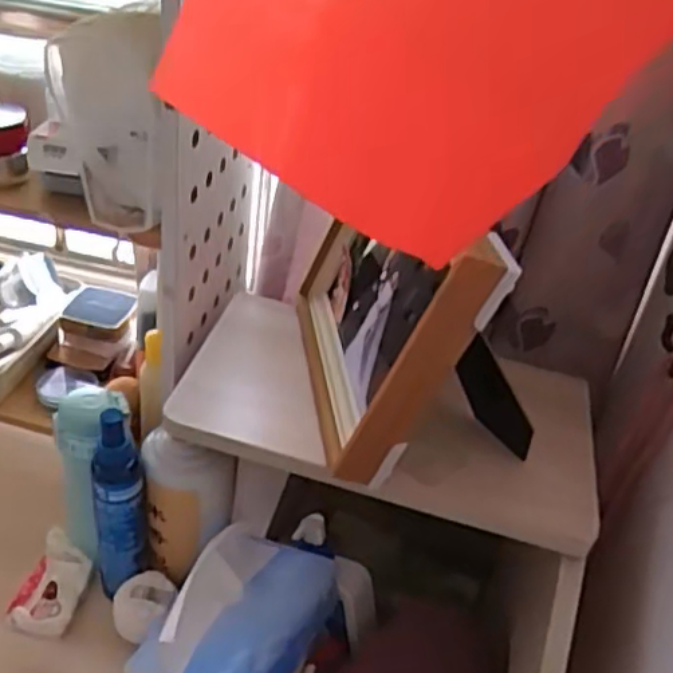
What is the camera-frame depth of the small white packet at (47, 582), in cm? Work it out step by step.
Edge pixels: (65, 532), (14, 628)
Real size across the line of sight ~ 9.6 cm
Size in the image = sqrt((65 - 14)**2 + (628 - 532)**2) = 109 px
Focal length ~ 800 px
Distance from the camera = focal length * real size / size in the image = 800 * 9.6 / 109 = 70.5 cm
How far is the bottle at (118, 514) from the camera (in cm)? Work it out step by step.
Edge pixels: (104, 410), (113, 596)
Real size across the line of sight ~ 15.4 cm
Size in the image = sqrt((113 - 104)**2 + (596 - 410)**2) = 186 px
Distance from the camera = focal length * real size / size in the image = 800 * 15.4 / 186 = 66.2 cm
